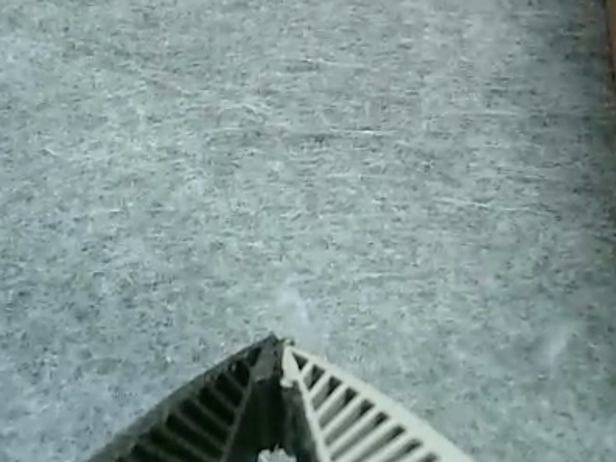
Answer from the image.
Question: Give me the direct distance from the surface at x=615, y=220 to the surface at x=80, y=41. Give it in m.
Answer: 0.174 m

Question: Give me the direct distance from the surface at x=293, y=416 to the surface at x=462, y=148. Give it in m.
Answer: 0.123 m

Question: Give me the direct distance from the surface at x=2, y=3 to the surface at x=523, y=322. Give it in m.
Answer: 0.192 m

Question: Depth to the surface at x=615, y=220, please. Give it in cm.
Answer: 20.4 cm

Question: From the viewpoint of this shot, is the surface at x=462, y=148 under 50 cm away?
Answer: yes

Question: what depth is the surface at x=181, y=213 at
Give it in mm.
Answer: 201 mm

